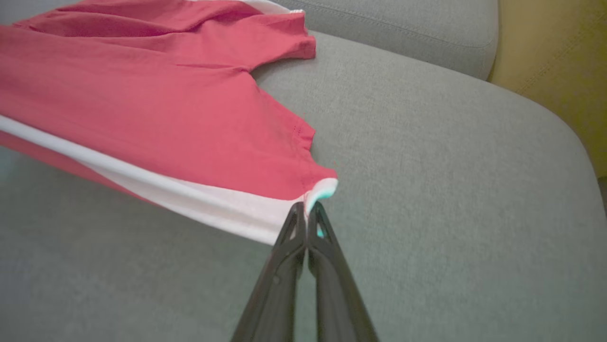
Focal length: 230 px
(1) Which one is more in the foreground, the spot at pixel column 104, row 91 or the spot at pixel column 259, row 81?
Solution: spot at pixel column 104, row 91
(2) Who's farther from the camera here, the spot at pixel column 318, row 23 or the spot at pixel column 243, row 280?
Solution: spot at pixel column 318, row 23
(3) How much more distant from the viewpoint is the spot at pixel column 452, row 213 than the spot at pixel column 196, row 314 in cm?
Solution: 3.9
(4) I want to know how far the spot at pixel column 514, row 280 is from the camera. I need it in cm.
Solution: 19.3
